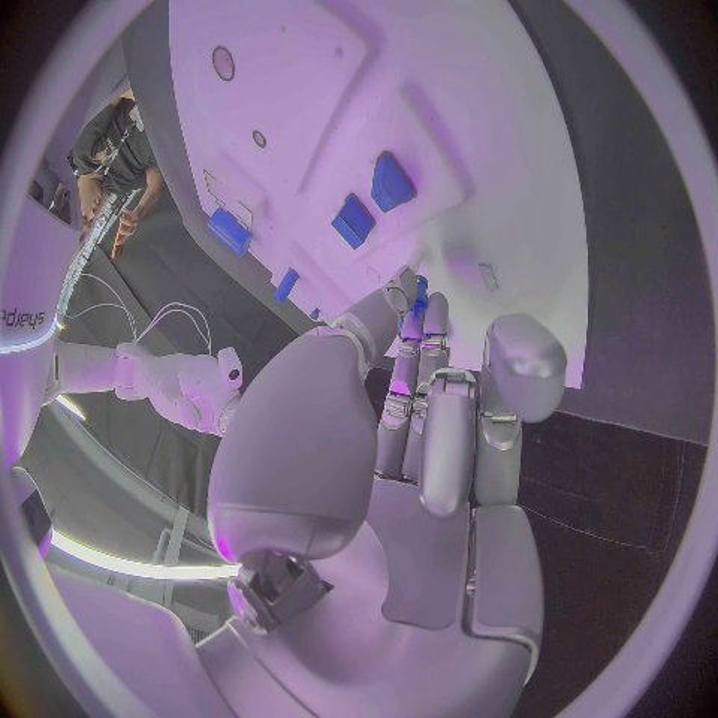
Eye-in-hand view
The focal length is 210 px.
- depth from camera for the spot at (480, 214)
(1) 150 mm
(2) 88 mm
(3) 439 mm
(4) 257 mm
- 2
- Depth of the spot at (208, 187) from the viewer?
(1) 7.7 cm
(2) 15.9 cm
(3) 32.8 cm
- 2
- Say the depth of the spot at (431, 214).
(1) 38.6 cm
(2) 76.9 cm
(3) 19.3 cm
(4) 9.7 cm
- 4
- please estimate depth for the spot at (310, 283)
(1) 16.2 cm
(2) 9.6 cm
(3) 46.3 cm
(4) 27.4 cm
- 4
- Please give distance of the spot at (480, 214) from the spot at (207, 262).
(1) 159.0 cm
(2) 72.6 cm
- 1
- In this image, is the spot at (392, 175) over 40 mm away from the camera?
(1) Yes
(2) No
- 1
